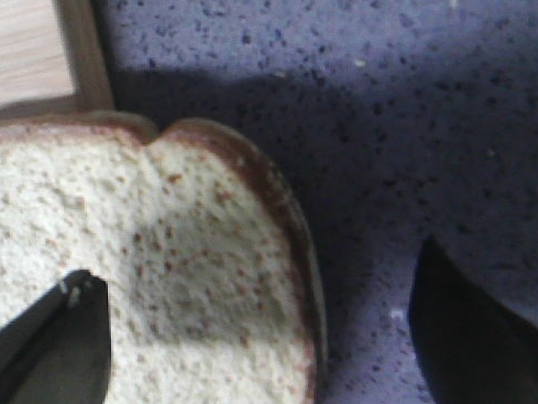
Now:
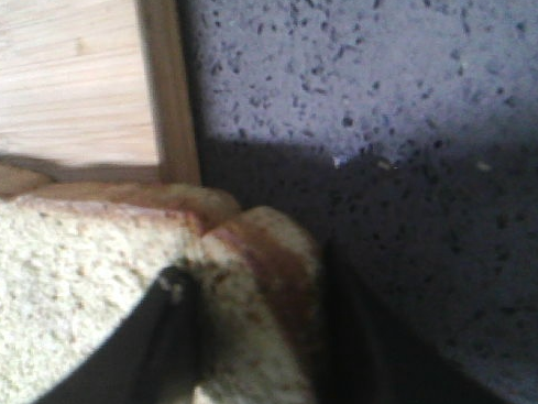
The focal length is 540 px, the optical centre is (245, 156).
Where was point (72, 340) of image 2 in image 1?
[2, 272]
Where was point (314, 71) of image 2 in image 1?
out of view
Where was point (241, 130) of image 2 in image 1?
[150, 60]
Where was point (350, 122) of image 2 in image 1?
[248, 40]
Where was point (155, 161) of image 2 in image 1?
[70, 90]
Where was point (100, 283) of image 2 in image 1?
[25, 207]
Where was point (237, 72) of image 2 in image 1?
[141, 4]
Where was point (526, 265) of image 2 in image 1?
[399, 142]
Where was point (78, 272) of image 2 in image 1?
[3, 200]
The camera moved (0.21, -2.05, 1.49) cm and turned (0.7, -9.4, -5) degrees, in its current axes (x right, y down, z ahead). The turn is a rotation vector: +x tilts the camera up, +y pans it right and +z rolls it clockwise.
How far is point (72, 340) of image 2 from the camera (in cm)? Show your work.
Same point in image 1: (2, 272)
Lens distortion: small
With the camera's turn undone = (2, 272) rotated by (-0.7, 9.4, 5) degrees = (93, 255)
Disparity in y = 255 - 340 = -85 px
Pixels from centre = 255 - 156 = 99 px
Depth = (focal length * move down - pixels from centre * move ahead) / disparity = (540 * (-2.05) - 99 * 1.49) / (-85) = (-1107 - 147.51) / (-85) = -1254.51 / (-85) = 14.8 cm
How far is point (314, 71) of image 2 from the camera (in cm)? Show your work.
Same point in image 1: out of view, so can't triangulate
Estimated depth: about 13.2 cm
